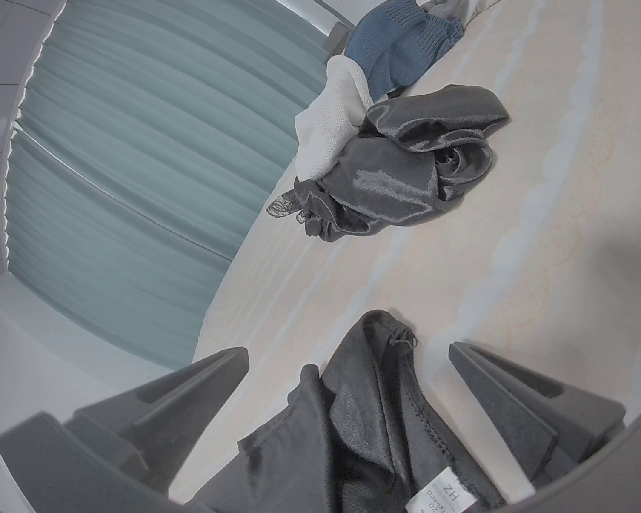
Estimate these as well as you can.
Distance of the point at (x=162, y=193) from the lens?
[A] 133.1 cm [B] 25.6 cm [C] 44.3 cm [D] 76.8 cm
A
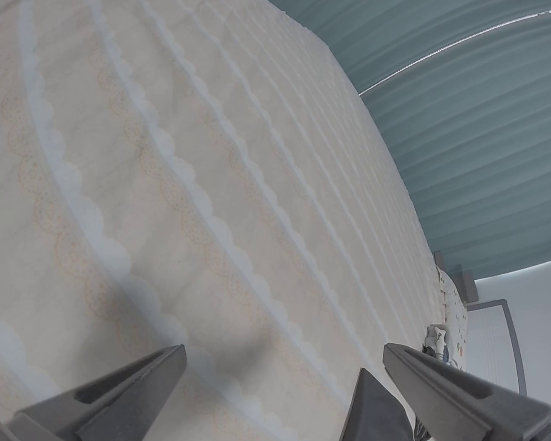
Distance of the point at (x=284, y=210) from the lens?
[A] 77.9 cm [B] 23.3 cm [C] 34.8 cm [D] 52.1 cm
B
